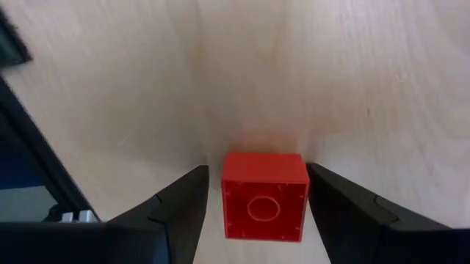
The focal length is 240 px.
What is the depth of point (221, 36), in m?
0.083
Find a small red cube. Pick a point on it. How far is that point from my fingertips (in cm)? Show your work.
Where the fingertips would meet: at (259, 174), depth ~ 10.9 cm
Small red cube: at (264, 196), depth ~ 8.6 cm
Ahead = object depth - fingertip depth = 8.6 - 10.9 = -2.3 cm
Right of the fingertips ~ 0.0 cm
Down from the fingertips ~ 0.4 cm
Distance = sqrt(ahead**2 + right**2 + down**2) = sqrt((-2.3)**2 + 0.0**2 + 0.4**2) = 2.3 cm
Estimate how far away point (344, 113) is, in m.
0.090
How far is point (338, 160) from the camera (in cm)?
10.0
